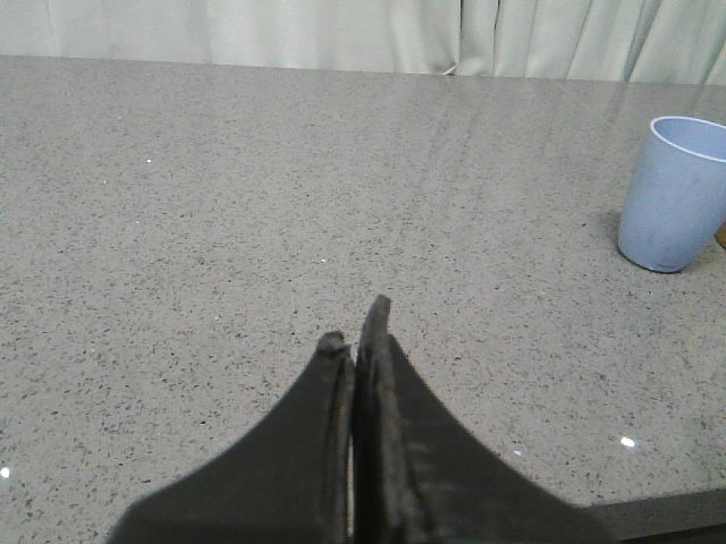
farther from camera (the spot at pixel (272,144) vs the spot at pixel (486,83))	the spot at pixel (486,83)
farther from camera (the spot at pixel (670,455) vs the spot at pixel (324,109))	the spot at pixel (324,109)
farther from camera (the spot at pixel (76,168) vs the spot at pixel (132,465))	the spot at pixel (76,168)
distance from camera to the spot at pixel (302,177)	52 cm
distance from the spot at pixel (670,455) to the spot at pixel (302,177)	36 cm
Distance (the spot at pixel (324,109), the spot at pixel (272,144))	12 cm
Euclidean distance the spot at pixel (132,465) to the spot at pixel (76,168)	32 cm
